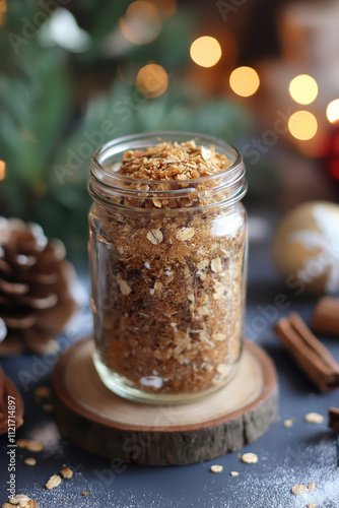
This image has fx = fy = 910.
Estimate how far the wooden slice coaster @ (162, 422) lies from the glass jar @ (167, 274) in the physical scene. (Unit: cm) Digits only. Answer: 7.9
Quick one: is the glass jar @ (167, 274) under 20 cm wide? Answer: Yes.
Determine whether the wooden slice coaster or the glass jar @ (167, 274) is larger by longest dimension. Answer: glass jar
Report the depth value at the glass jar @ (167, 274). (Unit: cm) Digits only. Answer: 44.5
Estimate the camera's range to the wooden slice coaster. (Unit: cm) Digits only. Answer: 46.6
